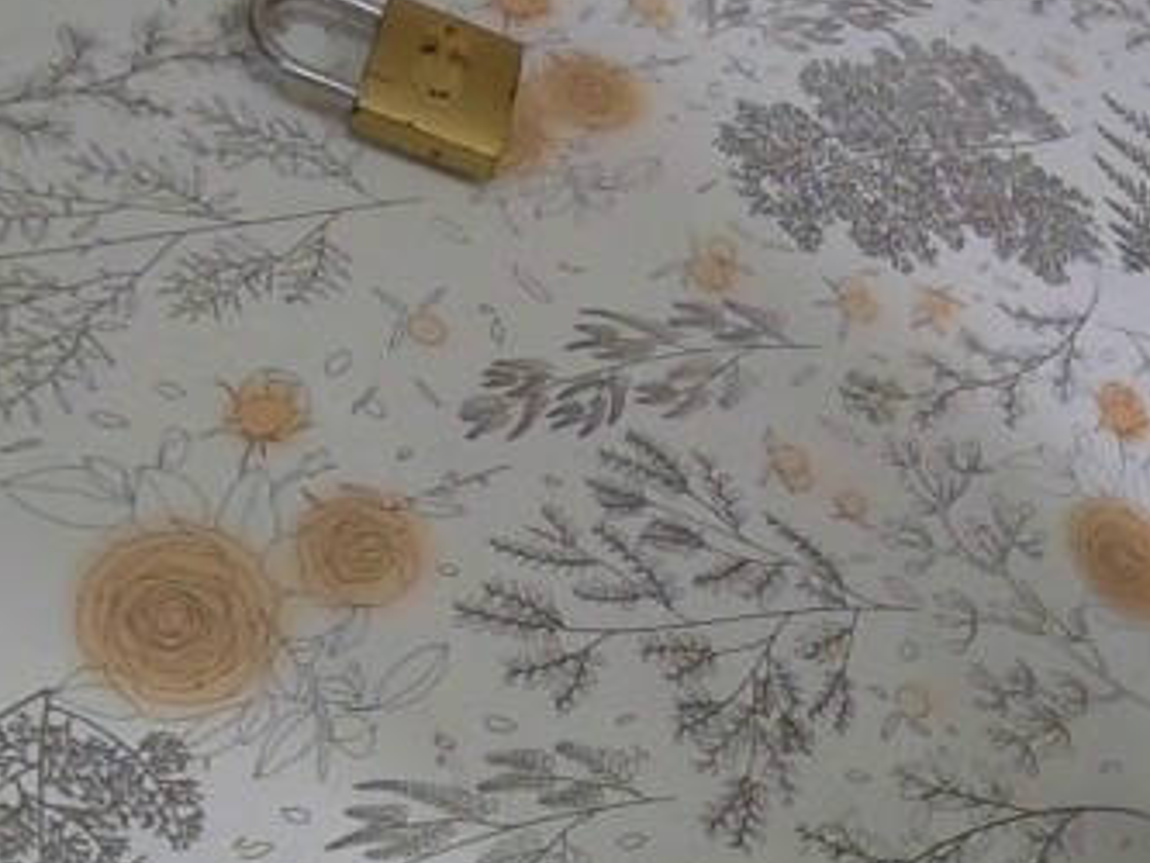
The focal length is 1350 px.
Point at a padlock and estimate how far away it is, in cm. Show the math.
Pixel: (412, 70)
Endpoints: (247, 14), (513, 118)
Size in the image = √((513 - 247)² + (118 - 14)²) = 286 px
Actual size ≈ 7.6 cm
Depth = focal length × actual size / size in the image = 1350 × 7.6 / 286 = 35.9 cm
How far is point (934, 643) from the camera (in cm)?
33.8
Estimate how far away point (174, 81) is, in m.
0.336
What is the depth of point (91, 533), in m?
0.272
